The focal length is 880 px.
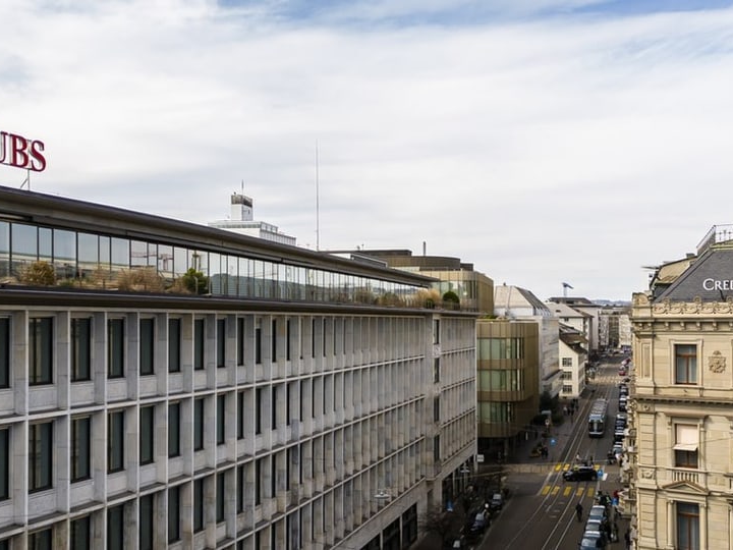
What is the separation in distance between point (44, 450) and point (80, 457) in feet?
6.54

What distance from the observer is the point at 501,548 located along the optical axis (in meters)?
67.5

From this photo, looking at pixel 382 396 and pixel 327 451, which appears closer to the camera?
pixel 327 451

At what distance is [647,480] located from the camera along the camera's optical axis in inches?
1794

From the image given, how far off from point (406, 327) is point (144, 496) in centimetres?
3812

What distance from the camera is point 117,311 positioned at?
34.1 meters

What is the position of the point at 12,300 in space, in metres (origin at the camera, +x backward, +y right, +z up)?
(-28.44, -11.42, -0.84)

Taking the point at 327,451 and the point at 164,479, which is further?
the point at 327,451

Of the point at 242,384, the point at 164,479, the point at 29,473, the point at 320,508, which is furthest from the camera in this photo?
the point at 320,508

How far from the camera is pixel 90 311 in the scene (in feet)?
107

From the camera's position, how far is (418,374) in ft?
248

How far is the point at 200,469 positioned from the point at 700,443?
24994 mm

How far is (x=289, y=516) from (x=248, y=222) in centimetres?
2244

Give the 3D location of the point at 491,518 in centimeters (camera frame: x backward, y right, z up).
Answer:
(-7673, 1095, -2141)

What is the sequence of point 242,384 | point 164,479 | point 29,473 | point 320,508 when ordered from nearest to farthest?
point 29,473
point 164,479
point 242,384
point 320,508

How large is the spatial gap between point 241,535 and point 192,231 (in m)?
15.2

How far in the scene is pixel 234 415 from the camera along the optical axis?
42.5 meters

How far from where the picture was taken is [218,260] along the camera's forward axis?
140 feet

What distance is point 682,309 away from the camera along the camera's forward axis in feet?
148

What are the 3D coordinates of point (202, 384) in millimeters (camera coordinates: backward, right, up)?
(-40297, -7544, -5024)

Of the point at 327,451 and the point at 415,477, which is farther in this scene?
the point at 415,477

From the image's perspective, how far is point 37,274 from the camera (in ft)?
99.5

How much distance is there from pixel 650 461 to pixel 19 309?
32.3 meters
